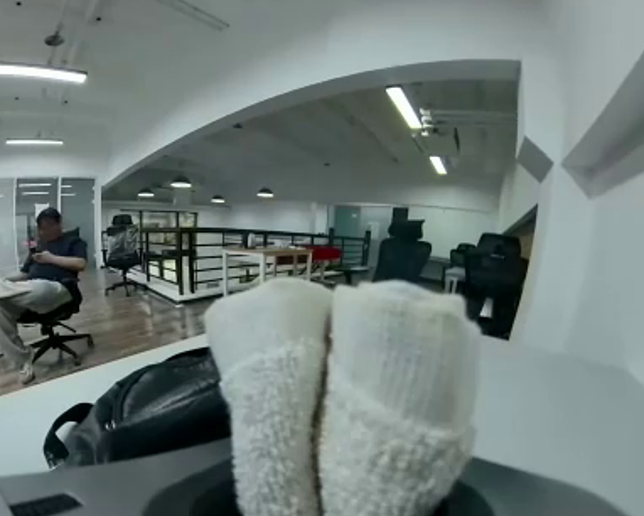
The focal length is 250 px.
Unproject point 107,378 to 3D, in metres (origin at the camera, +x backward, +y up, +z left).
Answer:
(-0.302, -0.175, 0.346)

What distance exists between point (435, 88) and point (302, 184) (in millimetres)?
3218

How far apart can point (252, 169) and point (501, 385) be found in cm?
596.8

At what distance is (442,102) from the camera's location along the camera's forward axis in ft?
11.53

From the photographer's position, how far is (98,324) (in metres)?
2.18

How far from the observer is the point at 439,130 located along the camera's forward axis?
3719 mm

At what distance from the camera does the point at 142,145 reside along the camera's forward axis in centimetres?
375.4

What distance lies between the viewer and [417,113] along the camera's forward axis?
3433 mm

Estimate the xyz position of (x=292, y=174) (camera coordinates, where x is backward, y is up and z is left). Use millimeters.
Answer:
(-5617, 1858, 648)

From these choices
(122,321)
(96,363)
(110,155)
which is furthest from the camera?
(110,155)

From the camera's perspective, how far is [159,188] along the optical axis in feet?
18.11

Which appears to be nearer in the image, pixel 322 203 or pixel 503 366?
pixel 503 366

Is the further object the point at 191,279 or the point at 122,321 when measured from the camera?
the point at 191,279

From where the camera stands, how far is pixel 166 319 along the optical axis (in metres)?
2.52

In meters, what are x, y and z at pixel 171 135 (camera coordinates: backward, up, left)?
(-3.124, 1.728, 2.024)

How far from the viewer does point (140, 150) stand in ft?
12.44

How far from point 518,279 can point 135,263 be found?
193.87 inches

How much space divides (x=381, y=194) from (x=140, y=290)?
5.05 m

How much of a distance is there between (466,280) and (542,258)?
0.99m

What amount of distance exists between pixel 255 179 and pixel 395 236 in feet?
14.33

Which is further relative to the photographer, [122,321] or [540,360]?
[122,321]

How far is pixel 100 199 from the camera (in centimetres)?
523.2

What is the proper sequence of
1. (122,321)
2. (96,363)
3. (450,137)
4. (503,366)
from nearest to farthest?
(503,366) → (96,363) → (122,321) → (450,137)
